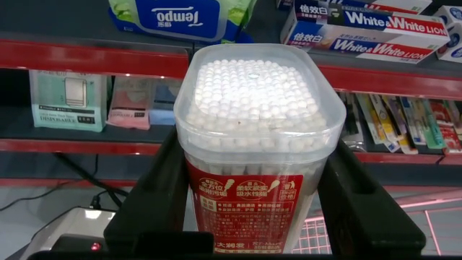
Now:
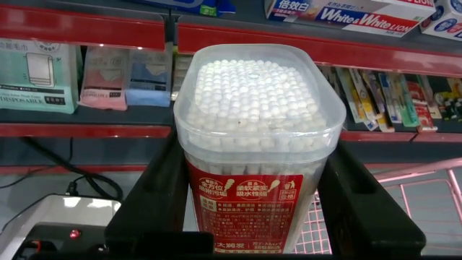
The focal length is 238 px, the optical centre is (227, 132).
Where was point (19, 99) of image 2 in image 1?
[56, 118]
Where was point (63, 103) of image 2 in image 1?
[93, 122]
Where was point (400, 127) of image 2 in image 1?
[424, 149]
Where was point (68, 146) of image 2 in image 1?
[93, 162]
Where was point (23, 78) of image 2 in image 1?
[60, 100]
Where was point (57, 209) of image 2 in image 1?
[80, 222]
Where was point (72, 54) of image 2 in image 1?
[103, 79]
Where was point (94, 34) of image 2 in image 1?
[123, 65]
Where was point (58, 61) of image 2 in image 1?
[91, 85]
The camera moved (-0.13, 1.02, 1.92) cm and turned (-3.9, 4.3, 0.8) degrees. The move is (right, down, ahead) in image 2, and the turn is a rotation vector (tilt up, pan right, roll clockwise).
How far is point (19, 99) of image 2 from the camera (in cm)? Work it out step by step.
Match in image 1: (56, 118)
Lens distortion: small
With the camera's turn undone = (56, 118) rotated by (3.9, -4.3, -0.8) degrees = (26, 103)
Parallax in x = 26 − 19 = 7 px, too small to triangulate
Estimated depth ≈ 60.0 cm
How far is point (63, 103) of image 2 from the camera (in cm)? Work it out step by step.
Match in image 1: (93, 122)
Lens distortion: small
With the camera's turn undone = (93, 122) rotated by (3.9, -4.3, -0.8) degrees = (67, 107)
Parallax in x = 67 − 63 = 4 px, too small to triangulate
Estimated depth ≈ 62.3 cm
